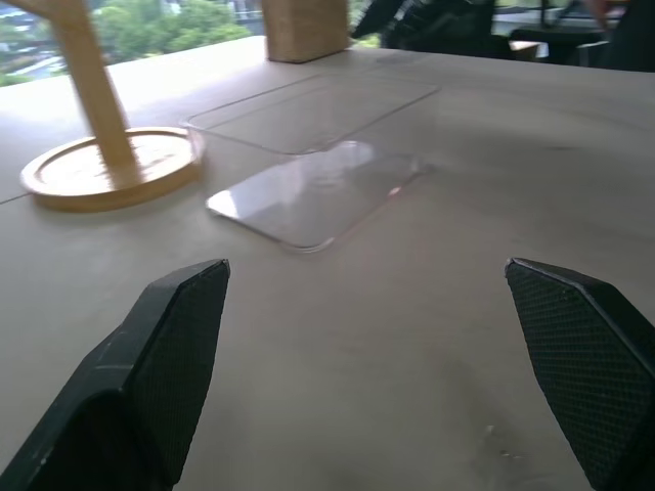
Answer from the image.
Question: Is the spot at <82, 270> set back farther from the camera than the spot at <192, 312>?
Answer: Yes.

Question: Who is nearer to the camera, the spot at <539, 333> or the spot at <170, 184>?
Answer: The spot at <539, 333>.

Question: What's the distance between the spot at <192, 312> and the spot at <596, 347>? Round it.
Answer: 7 cm.

Question: Tell which is farther away: the spot at <496, 450> or the spot at <150, 241>.
Answer: The spot at <150, 241>.

